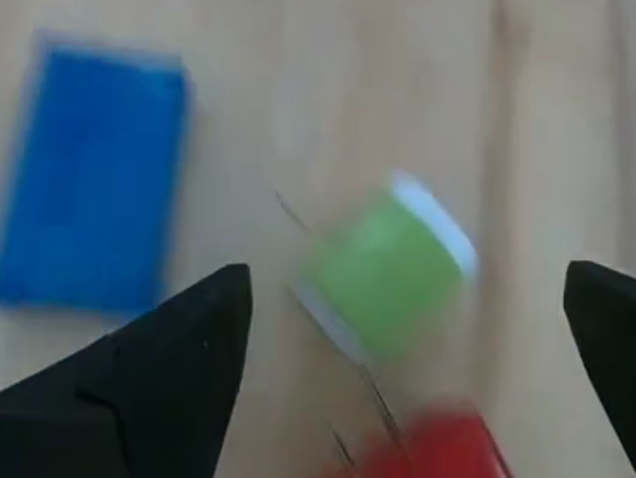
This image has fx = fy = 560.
How far must the end effector travel sideways and vertically to aim directly at the blue block at (x=83, y=237)?
(A) right by 0.07 metres, up by 0.00 metres
(B) left by 0.07 metres, up by 0.00 metres
-> (B) left by 0.07 metres, up by 0.00 metres
